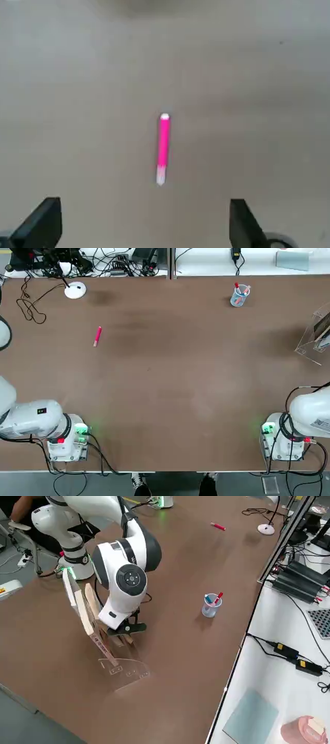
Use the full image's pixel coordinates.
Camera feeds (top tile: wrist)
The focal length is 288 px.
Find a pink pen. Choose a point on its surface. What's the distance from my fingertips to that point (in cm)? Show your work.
Where the fingertips would meet: pixel (147, 202), depth ~ 15.6 cm
Pink pen: pixel (163, 149), depth ~ 52.0 cm
Forward = object depth - fingertip depth = 52.0 - 15.6 = 36.4 cm
Right of the fingertips ~ 0.9 cm
Down from the fingertips ~ 2.1 cm
Total distance = sqrt(forward**2 + right**2 + down**2) = sqrt(36.4**2 + 0.9**2 + 2.1**2) = 36.5 cm
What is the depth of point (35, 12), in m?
0.474
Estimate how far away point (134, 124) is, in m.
0.518
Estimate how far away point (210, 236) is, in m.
0.570
